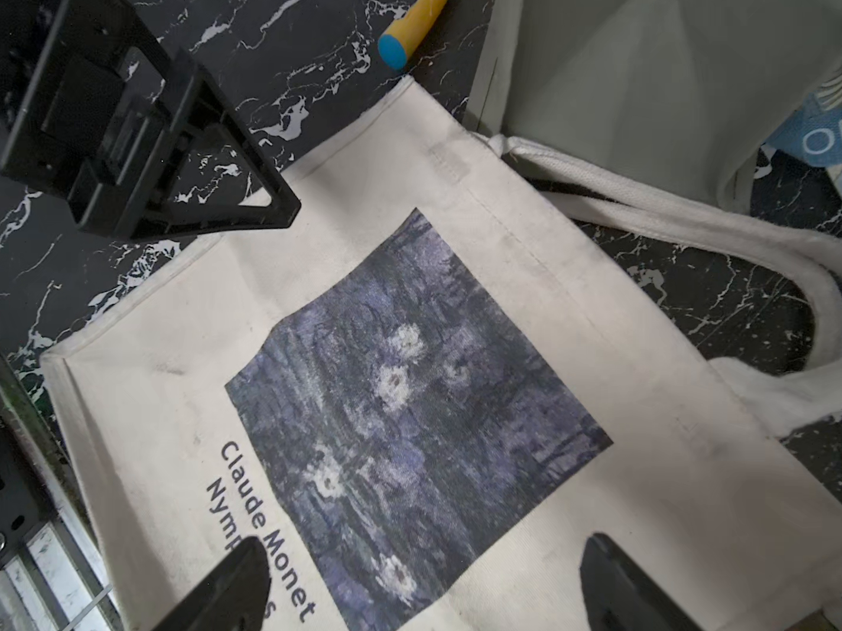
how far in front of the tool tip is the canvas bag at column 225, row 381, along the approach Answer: 6.4 in
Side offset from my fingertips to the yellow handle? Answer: 0.8 in to the left
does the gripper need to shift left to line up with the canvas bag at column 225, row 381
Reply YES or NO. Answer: YES
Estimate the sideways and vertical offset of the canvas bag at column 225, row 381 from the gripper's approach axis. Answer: 5.5 in to the left, 2.4 in down
